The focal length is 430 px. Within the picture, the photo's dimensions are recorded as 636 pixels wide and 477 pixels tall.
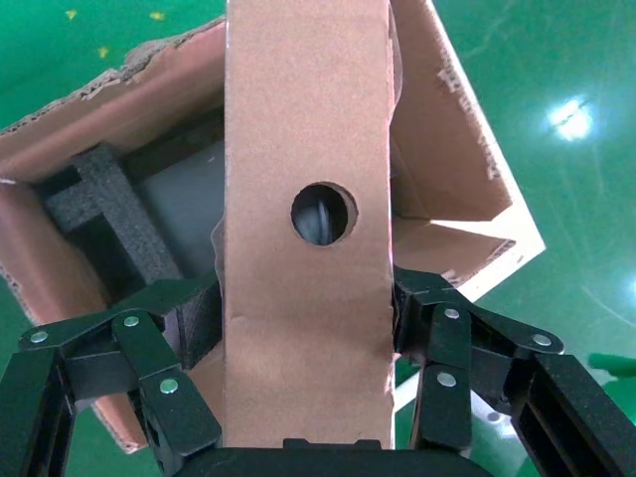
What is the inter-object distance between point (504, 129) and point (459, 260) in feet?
0.990

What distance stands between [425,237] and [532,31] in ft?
1.222

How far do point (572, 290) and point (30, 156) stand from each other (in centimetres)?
81.7

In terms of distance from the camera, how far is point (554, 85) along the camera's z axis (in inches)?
27.95

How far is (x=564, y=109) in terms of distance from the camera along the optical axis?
72.1 cm

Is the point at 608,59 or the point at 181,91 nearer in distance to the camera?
the point at 181,91

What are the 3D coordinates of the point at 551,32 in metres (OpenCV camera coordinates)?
(0.358, -0.319, 0.697)

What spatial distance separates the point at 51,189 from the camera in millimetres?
471

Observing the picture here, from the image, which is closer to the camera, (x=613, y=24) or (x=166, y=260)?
(x=166, y=260)

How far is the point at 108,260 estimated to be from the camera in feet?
1.752

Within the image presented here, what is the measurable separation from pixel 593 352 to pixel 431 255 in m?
0.468

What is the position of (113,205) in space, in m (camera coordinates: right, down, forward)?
(-0.227, -0.037, 0.464)

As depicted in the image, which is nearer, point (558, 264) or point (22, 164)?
point (22, 164)

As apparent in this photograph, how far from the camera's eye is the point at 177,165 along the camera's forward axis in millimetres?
576

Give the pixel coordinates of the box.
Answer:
(303,130)

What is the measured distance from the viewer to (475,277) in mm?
474

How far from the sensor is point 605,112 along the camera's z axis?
741mm

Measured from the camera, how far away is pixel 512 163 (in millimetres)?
710

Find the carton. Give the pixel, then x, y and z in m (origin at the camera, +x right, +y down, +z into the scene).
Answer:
[109, 104], at (-0.179, -0.115, 0.359)
